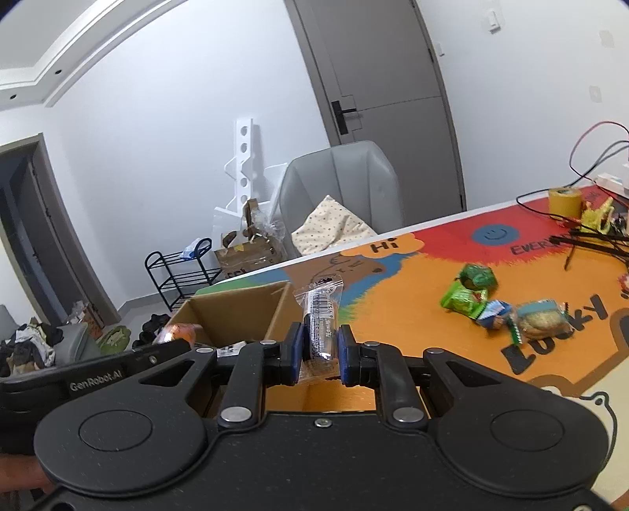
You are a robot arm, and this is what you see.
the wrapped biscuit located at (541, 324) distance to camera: 25.1 centimetres
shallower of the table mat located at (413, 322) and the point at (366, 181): the table mat located at (413, 322)
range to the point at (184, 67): 163.1 centimetres
